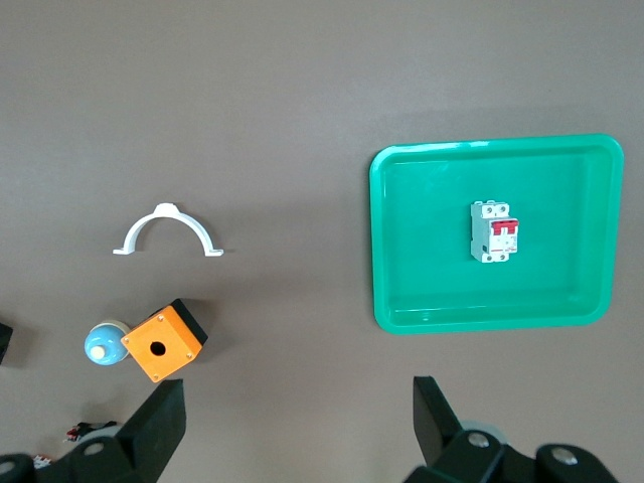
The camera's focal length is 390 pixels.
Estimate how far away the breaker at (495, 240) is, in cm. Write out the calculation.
Physical span ≈ 7.9 cm
Edges: (495, 201), (495, 262)
Span in pixels = 262 - 201 = 61 px
Distance = focal length · physical span / span in pixels = 390 · 7.9 / 61 = 50.5 cm
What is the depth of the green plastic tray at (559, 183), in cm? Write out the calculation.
Physical span ≈ 33.1 cm
Edges: (373, 240), (617, 228)
Span in pixels = √((617 - 373)² + (240 - 228)²) = 244 px
Distance = focal length · physical span / span in pixels = 390 · 33.1 / 244 = 52.9 cm
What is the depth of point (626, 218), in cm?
54.6
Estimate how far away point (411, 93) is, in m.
0.515
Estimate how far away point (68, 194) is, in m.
0.545
